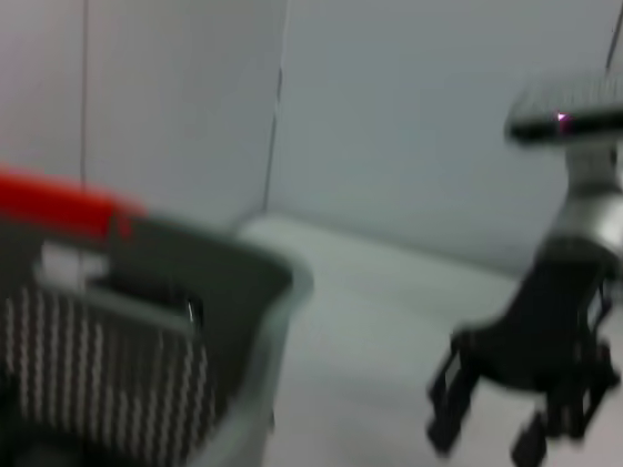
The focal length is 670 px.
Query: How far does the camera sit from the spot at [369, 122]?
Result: Its depth is about 847 mm.
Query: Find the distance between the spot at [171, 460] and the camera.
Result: Somewhere near 399 mm.
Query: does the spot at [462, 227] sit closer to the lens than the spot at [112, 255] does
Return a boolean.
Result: false
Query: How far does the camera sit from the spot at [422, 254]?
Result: Approximately 868 mm.
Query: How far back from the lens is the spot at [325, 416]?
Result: Estimated at 524 mm.
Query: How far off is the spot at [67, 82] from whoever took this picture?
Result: Maybe 531 mm.
